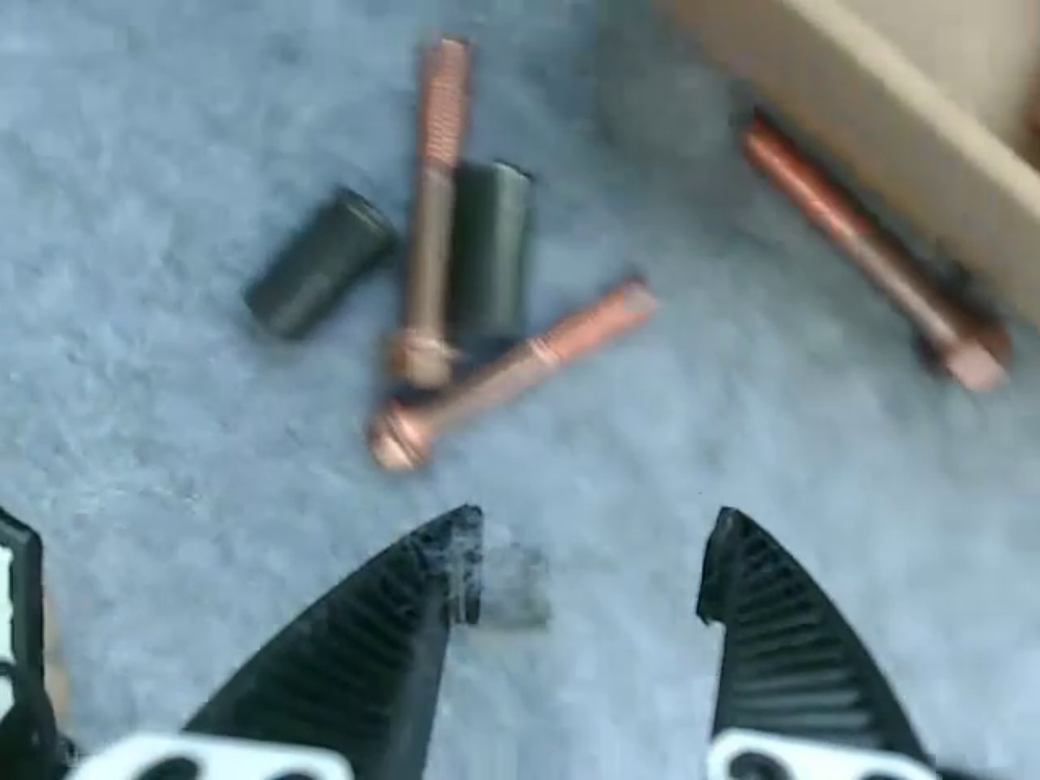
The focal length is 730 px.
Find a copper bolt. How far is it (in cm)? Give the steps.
Location: (402, 431)
Endpoints: (373, 454), (642, 281)
Size in the image = √((642 - 373)² + (454 - 281)²) = 320 px
Real size ≈ 7.7 cm
Depth = focal length · real size / size in the image = 730 · 7.7 / 320 = 17.6 cm
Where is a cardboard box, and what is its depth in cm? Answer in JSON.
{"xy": [915, 90], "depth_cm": 11.6}
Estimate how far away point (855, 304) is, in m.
0.175
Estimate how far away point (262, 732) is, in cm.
7.6
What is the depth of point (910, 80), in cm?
11.6
